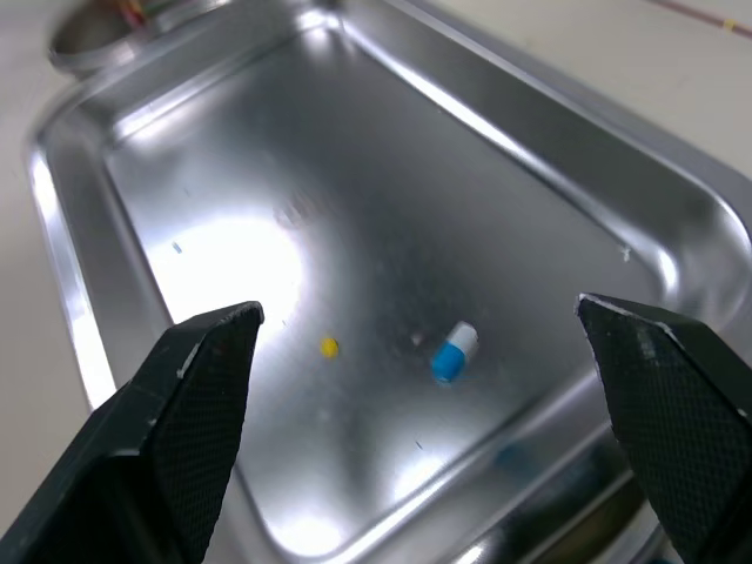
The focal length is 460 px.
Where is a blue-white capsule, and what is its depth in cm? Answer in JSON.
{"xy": [454, 350], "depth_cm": 14.9}
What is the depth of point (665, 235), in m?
0.146
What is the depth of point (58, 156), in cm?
23.2
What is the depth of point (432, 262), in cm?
16.8
